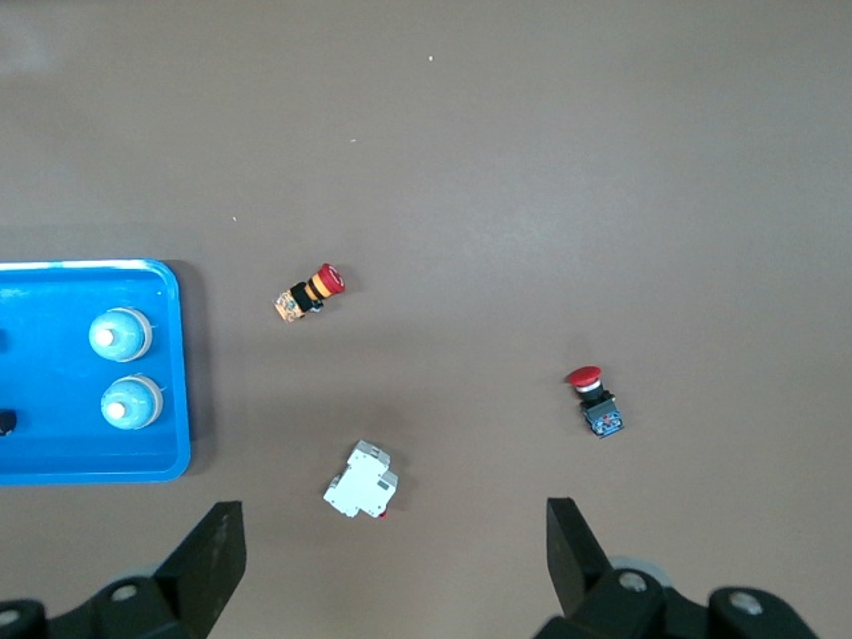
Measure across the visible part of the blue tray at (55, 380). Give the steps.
Real size ~ 26.3 cm
Edges: (89, 262), (95, 482)
Size in the image = sqrt((95 - 89)**2 + (482 - 262)**2) = 220 px
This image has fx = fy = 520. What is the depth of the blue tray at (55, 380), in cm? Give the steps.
Distance from the camera = focal length * real size / size in the image = 520 * 26.3 / 220 = 62.2 cm
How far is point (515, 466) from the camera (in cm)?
62.8
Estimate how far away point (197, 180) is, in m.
0.603
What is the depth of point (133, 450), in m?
0.634
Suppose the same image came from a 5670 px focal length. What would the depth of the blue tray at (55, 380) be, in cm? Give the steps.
Distance from the camera = focal length * real size / size in the image = 5670 * 26.3 / 220 = 677.8 cm
